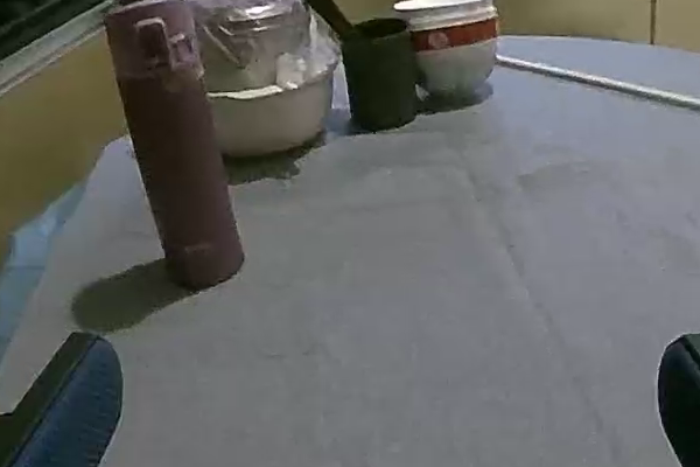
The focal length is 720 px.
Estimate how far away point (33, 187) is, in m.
0.77
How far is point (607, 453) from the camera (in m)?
0.36
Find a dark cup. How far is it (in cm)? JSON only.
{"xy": [383, 67], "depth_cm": 75.2}
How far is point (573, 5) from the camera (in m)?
1.75
